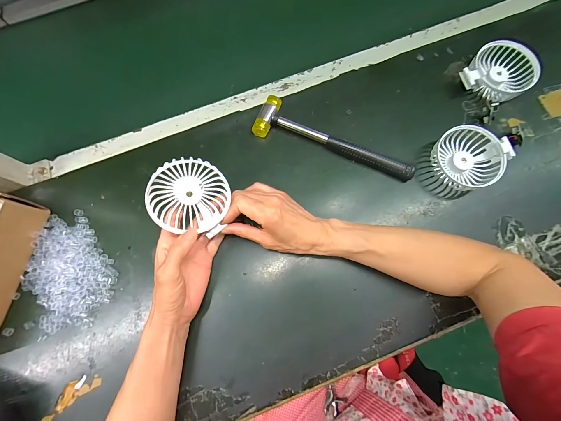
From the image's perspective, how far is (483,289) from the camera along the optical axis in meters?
0.286

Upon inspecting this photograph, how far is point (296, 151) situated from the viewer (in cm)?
40.0

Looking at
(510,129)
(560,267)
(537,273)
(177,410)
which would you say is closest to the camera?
(537,273)

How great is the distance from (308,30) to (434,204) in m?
0.450

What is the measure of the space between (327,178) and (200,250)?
205 millimetres

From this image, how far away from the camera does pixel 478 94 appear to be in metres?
0.410

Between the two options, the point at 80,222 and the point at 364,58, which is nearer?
the point at 80,222

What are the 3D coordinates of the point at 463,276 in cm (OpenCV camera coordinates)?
(20.7, 7.4, 29.6)

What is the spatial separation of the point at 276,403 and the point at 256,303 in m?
0.119

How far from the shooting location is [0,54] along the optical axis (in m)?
0.505

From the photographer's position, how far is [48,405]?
1.061 feet

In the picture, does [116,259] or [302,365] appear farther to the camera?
[116,259]

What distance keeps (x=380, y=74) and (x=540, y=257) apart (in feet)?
1.150

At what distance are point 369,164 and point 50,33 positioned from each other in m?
0.678

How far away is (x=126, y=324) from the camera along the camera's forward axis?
34.5 centimetres

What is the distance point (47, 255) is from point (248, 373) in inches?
12.35

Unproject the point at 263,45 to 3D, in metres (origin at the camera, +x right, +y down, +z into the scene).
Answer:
(-0.039, -0.370, 0.586)

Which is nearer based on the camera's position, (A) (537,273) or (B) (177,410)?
(A) (537,273)

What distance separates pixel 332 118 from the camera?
411mm

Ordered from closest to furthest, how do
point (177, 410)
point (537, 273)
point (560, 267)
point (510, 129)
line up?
point (537, 273) < point (177, 410) < point (560, 267) < point (510, 129)

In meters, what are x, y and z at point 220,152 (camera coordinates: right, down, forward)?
(-0.092, -0.089, 0.400)

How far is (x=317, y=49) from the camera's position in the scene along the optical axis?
566 mm

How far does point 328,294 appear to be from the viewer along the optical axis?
0.347 metres
